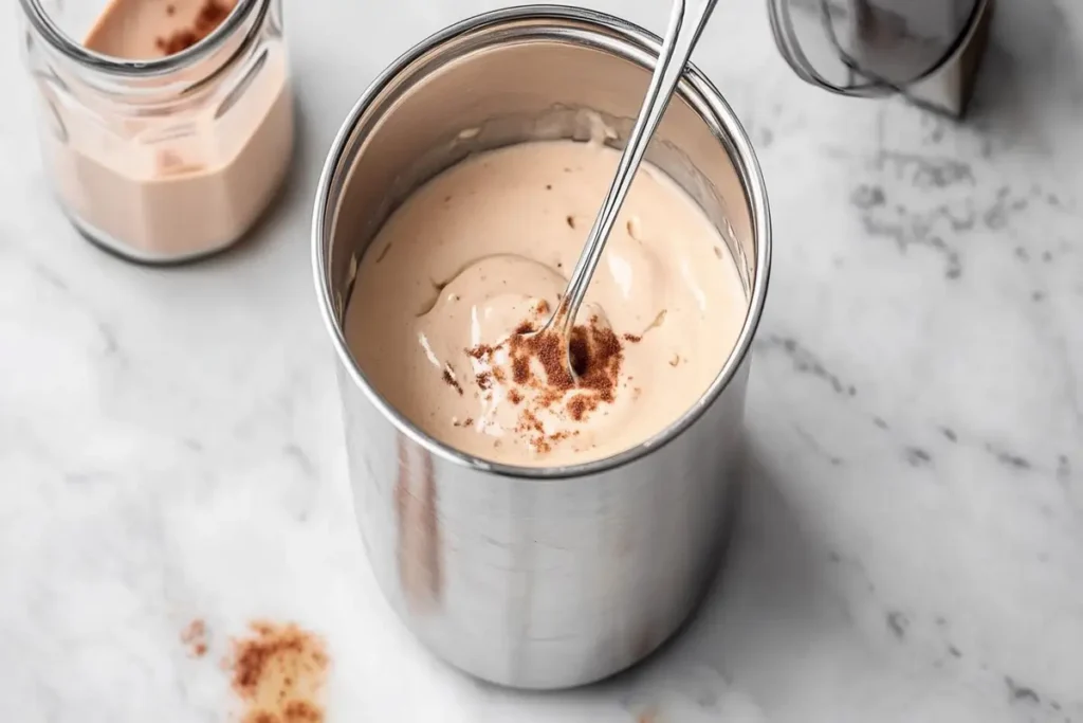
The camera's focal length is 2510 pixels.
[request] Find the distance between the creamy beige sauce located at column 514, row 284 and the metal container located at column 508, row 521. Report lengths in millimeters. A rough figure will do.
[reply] Around 76 mm, point to point.
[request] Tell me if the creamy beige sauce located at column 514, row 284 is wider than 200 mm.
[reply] No.
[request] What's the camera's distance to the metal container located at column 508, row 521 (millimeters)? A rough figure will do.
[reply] It's 527 mm away.
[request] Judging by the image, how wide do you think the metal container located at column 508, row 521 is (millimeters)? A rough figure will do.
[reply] 92 mm wide.
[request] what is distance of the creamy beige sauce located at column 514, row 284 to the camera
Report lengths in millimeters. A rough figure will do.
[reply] 583 mm, roughly.
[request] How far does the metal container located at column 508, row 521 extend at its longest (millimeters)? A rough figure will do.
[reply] 152 mm end to end.
